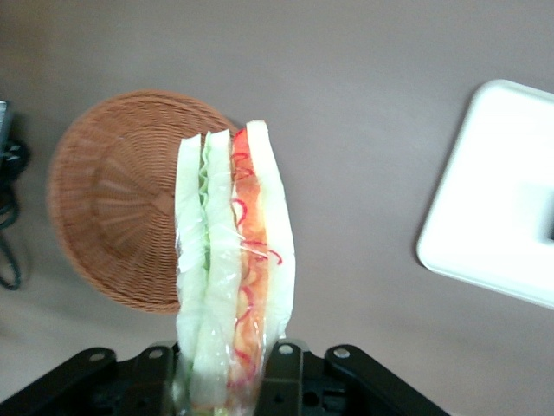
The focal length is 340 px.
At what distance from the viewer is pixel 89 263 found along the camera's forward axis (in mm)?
464

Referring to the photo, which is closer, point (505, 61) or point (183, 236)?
point (183, 236)

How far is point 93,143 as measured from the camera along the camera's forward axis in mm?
449

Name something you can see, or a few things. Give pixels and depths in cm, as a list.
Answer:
- basket (113, 208): 48.3 cm
- sandwich (231, 259): 12.4 cm

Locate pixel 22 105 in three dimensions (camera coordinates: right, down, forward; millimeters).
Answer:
(-370, -154, 480)

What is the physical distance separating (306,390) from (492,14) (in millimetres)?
517

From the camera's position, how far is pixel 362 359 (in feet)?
0.35

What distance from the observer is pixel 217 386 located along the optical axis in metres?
0.11

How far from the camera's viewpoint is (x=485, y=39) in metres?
0.43

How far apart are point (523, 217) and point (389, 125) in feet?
0.74

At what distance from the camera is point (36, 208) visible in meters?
0.50

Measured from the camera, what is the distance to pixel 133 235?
48.9 cm

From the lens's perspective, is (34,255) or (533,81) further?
(34,255)

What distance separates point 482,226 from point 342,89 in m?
0.27

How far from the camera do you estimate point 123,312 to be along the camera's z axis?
52.6cm

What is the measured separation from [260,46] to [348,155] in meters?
0.19

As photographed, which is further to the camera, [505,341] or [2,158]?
[505,341]

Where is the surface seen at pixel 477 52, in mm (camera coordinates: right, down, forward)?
(258, -208, 434)
